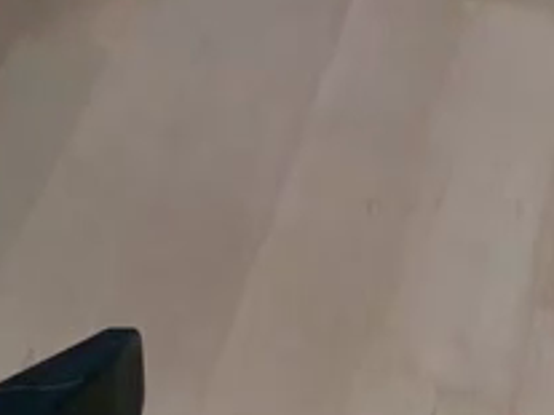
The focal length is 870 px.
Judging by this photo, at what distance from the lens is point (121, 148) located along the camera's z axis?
0.344 metres

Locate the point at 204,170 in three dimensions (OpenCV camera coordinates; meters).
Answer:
(-0.027, -0.014, 0.333)

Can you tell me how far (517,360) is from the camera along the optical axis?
0.908 ft

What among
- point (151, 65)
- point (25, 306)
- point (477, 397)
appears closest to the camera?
point (477, 397)

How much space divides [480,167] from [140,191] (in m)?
0.128

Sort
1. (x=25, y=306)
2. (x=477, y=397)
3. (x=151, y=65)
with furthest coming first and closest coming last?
(x=151, y=65)
(x=25, y=306)
(x=477, y=397)

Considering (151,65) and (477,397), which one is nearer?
(477,397)

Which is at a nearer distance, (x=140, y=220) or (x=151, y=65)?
(x=140, y=220)

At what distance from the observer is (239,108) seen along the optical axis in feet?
1.133

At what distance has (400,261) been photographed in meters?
0.301

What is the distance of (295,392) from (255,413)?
0.015 meters

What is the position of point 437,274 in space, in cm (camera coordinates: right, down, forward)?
(5.6, 2.3, 29.6)

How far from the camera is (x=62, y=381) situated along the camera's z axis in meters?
0.089

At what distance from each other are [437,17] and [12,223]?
0.187 metres

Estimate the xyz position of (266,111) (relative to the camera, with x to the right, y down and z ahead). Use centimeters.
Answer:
(-0.4, -3.8, 34.3)

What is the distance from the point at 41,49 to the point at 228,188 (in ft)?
0.374

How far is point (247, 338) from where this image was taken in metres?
0.295

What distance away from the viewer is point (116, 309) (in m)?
0.309

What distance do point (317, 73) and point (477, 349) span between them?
0.131m

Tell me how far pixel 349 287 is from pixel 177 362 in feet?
0.208

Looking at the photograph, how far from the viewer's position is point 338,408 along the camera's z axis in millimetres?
278

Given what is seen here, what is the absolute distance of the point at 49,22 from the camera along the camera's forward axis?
15.11 inches
